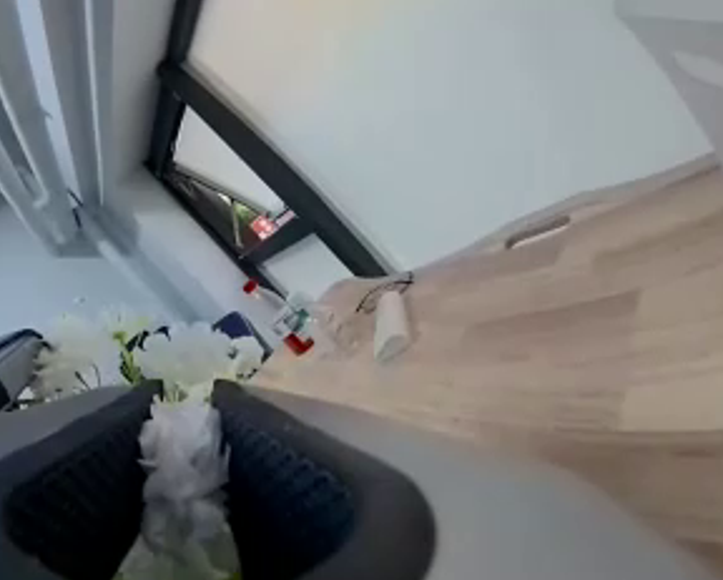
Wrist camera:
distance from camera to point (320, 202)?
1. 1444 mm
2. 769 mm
1
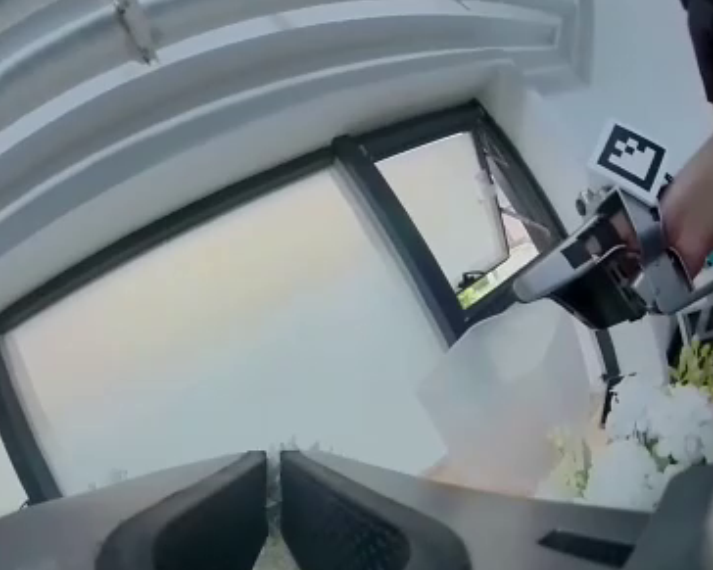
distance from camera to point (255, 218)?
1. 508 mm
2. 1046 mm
2
